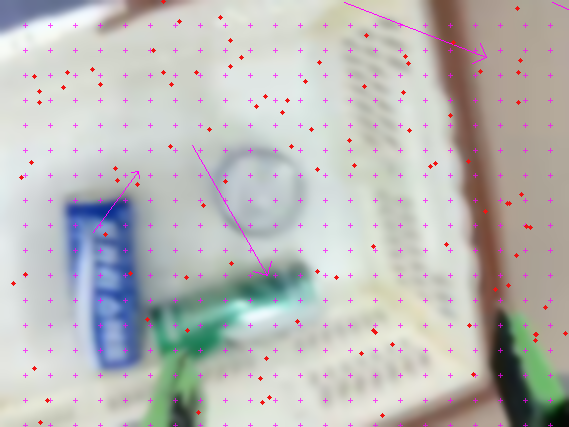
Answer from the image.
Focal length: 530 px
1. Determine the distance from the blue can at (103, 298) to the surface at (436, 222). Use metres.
0.242
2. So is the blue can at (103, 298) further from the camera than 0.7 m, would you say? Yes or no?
No.
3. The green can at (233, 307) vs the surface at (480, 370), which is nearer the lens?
surface at (480, 370)
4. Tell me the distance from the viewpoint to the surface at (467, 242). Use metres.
0.261
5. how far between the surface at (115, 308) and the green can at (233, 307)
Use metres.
0.090
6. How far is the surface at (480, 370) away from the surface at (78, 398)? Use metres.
0.319
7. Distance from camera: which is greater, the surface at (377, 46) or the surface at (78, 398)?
surface at (78, 398)
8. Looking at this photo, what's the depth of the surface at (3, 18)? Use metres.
1.052
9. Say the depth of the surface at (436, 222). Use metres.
0.300
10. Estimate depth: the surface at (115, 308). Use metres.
0.380
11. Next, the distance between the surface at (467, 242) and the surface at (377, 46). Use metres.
0.130
